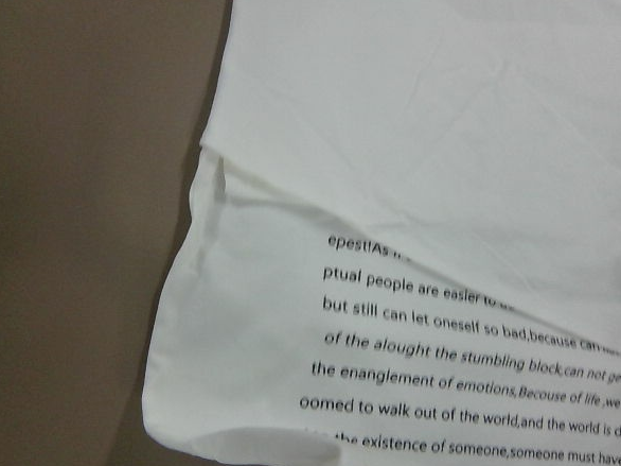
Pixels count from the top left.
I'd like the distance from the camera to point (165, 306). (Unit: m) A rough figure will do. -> 0.28
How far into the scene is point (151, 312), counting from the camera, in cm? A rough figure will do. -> 28
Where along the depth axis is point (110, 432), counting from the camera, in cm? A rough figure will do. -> 27
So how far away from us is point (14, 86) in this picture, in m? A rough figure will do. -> 0.29
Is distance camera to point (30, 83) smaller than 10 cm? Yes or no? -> no
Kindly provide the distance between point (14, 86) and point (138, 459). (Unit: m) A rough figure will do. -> 0.23
